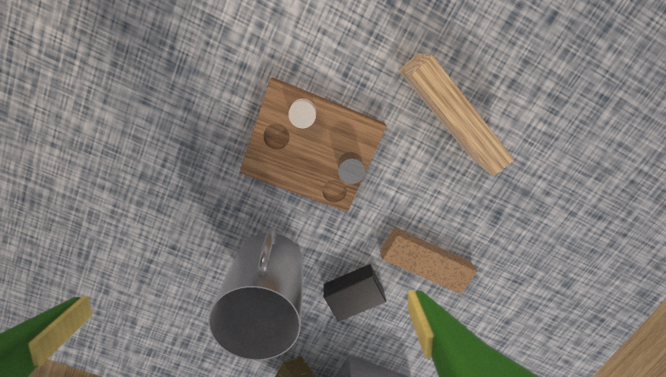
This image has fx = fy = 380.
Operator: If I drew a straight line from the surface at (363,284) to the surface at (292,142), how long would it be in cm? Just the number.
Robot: 20.1
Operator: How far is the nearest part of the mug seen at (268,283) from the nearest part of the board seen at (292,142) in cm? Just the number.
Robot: 4.7
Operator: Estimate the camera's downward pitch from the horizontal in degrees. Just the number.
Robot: 69
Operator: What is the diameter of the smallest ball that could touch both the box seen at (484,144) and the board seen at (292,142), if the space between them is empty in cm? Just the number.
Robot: 4.9
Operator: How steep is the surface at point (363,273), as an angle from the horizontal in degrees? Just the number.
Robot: 90
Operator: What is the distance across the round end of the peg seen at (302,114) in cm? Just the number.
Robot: 2.9
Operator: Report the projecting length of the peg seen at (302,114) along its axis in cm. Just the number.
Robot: 2.0
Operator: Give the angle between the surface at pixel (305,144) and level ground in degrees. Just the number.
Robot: 0
